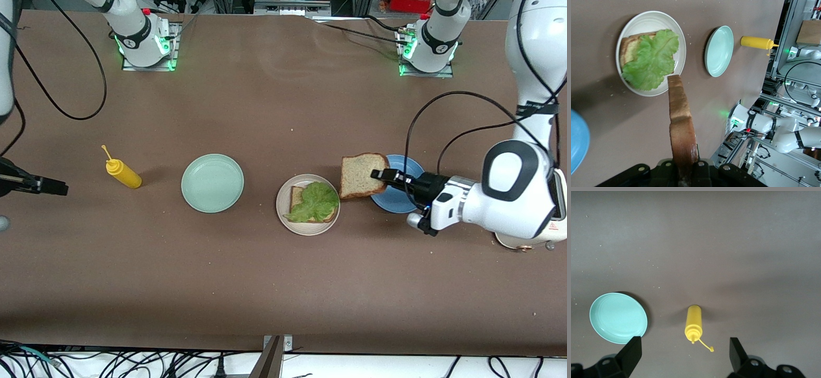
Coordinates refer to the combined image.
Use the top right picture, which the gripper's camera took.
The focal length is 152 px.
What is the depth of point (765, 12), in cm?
96.9
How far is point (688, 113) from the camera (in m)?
0.129
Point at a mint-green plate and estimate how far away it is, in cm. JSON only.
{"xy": [719, 50], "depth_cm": 63.8}
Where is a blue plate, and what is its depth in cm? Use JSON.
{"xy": [577, 140], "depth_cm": 29.6}
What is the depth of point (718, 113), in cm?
87.3
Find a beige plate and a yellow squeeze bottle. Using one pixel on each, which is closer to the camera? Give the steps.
Beige plate: at (635, 23), depth ≈ 31.1 cm
Yellow squeeze bottle: at (756, 41), depth ≈ 74.2 cm
Comparison: 31.1 < 74.2
Answer: beige plate
